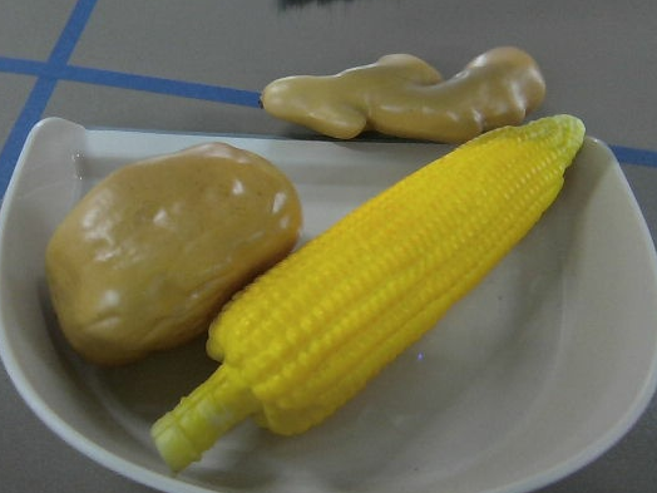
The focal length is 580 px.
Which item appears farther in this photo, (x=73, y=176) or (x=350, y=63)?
(x=350, y=63)

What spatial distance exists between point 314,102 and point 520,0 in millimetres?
164

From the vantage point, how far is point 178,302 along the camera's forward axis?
0.186 metres

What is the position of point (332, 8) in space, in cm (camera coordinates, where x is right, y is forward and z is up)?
(0.2, 33.0, 13.4)

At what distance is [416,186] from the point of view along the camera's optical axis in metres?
0.217

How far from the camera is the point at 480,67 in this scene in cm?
27.9

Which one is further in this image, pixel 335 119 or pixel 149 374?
pixel 335 119

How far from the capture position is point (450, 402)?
218 mm

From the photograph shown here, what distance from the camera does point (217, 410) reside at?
175 mm

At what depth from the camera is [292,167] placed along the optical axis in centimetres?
26.8

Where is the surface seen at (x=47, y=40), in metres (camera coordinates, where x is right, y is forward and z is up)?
(-0.147, 0.301, 0.108)

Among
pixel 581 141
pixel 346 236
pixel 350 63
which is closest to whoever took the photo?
pixel 346 236

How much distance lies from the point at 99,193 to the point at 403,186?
10.8 cm

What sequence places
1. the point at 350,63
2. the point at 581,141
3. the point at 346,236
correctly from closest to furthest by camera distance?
the point at 346,236 < the point at 581,141 < the point at 350,63

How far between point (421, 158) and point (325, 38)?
0.096 metres

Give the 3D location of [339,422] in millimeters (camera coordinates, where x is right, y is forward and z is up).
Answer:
(4, 212, -64)

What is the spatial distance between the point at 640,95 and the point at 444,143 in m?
0.121

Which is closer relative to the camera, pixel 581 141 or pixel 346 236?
pixel 346 236

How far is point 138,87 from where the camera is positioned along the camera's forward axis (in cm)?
29.0

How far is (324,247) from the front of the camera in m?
0.198

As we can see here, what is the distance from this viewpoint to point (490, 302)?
240mm

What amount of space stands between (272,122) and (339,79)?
0.131ft

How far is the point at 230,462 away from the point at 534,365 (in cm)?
12.0
